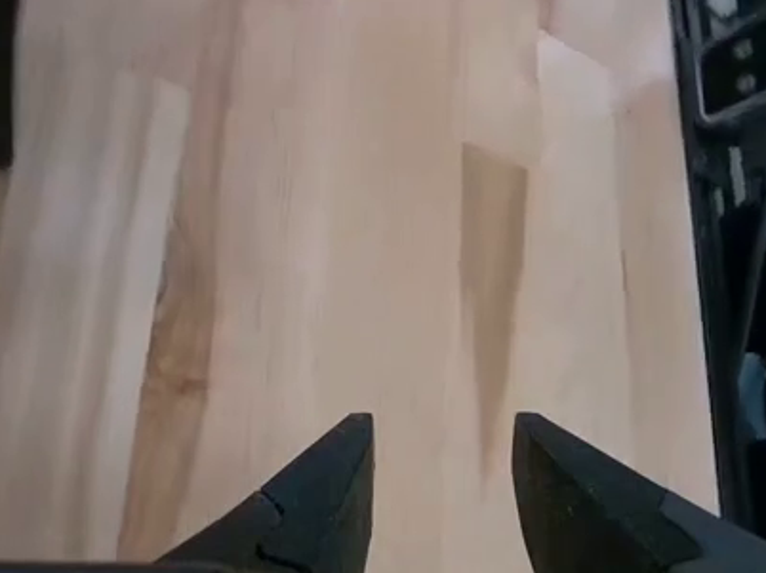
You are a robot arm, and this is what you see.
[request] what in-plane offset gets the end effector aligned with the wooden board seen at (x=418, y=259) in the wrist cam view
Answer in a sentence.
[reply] Move 0.003 metres left and 0.010 metres up.
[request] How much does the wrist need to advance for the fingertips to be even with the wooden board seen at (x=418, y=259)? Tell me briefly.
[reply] Estimated 0.101 metres.
